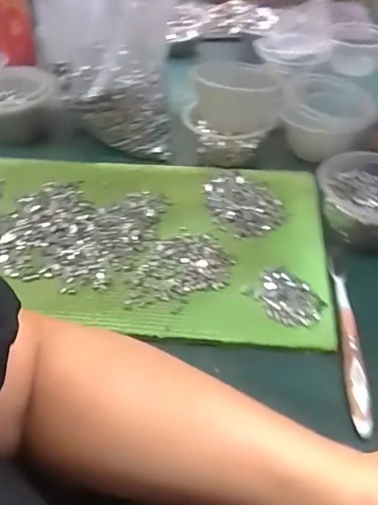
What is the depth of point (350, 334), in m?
0.39
